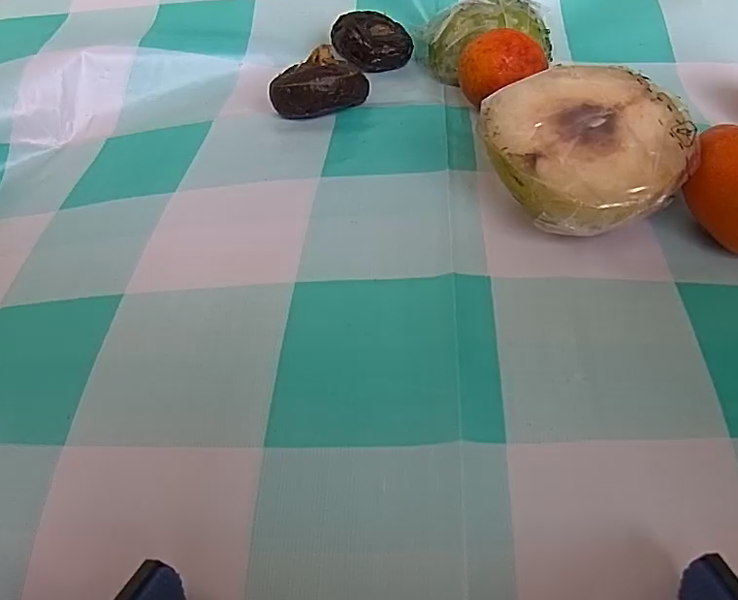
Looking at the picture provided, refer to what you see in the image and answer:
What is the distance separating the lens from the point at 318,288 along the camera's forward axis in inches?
6.96

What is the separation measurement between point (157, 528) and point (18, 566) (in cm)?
4.1

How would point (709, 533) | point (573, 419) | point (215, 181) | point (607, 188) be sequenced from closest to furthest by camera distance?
point (709, 533) → point (573, 419) → point (607, 188) → point (215, 181)

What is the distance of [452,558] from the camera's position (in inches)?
4.48

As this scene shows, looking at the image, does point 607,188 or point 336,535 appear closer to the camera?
point 336,535

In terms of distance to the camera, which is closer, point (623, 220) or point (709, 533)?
point (709, 533)

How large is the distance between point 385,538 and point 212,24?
0.978 ft

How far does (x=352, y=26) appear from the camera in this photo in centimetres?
27.8

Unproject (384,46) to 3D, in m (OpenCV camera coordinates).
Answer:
(0.005, -0.128, 0.282)

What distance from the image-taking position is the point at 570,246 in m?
0.181

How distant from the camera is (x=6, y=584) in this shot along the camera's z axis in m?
0.116

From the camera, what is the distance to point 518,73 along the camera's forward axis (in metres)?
0.228

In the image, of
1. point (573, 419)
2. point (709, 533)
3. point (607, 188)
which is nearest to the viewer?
point (709, 533)

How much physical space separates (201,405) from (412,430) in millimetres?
55

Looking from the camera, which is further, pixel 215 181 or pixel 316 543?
pixel 215 181

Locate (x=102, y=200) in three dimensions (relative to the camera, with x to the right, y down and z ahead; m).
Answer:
(-0.111, -0.045, 0.232)

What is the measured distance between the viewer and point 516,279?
0.172 meters

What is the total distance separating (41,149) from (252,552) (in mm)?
249

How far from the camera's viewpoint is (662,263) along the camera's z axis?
6.84 inches

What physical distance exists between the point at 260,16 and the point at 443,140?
15.8 centimetres

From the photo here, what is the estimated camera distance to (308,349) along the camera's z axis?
0.160m

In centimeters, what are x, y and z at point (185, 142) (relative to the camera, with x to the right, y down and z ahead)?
(-8.3, -7.2, 25.6)

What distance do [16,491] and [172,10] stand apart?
0.929ft
